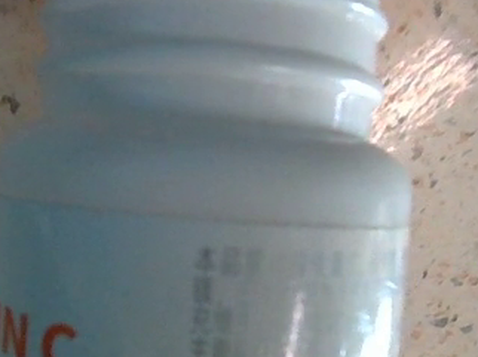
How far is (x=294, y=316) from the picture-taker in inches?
1.96

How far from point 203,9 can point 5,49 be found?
6.4cm

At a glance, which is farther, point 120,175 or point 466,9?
point 466,9

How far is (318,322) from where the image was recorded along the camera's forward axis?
51 millimetres

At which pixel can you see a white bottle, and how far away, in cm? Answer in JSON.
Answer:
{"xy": [193, 268], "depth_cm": 4.7}

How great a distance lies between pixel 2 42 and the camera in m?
0.100

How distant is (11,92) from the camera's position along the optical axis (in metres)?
0.103

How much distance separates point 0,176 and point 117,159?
0.015 meters

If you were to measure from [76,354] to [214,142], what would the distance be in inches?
0.85

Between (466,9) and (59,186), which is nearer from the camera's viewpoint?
(59,186)

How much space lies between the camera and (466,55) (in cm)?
12.5

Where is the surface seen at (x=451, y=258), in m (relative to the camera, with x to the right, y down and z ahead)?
(0.048, 0.018, 0.140)

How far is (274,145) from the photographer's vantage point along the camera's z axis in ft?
0.167

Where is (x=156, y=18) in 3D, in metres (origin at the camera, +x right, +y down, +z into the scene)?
(-0.007, -0.014, 0.051)

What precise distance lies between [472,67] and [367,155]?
8.1 cm

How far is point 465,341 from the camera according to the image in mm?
149

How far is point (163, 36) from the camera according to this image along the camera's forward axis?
0.167 feet
